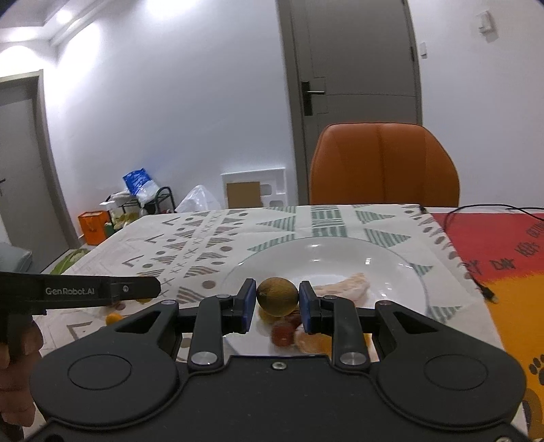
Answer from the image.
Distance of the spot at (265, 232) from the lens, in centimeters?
44.2 cm or so.
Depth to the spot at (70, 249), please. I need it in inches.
Close to 85.1 in.
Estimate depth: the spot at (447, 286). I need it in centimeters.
Around 25.2 cm.
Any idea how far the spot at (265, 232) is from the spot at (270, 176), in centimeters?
It comes to 136.7 cm.
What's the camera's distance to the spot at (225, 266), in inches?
Looks like 14.0 in.
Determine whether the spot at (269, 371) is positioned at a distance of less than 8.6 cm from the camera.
Yes
